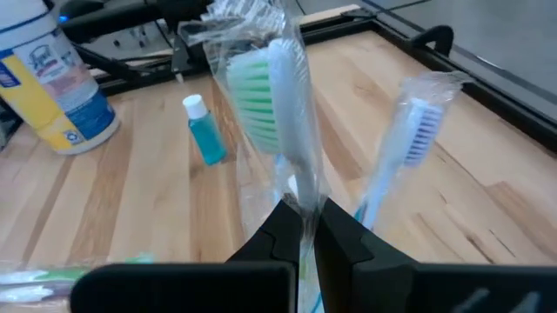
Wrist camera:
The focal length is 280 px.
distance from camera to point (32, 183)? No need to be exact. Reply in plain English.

Depth: 0.40 m.

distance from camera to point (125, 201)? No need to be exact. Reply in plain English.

Depth: 0.35 m.

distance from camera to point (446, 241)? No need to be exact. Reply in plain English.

Depth: 0.25 m.

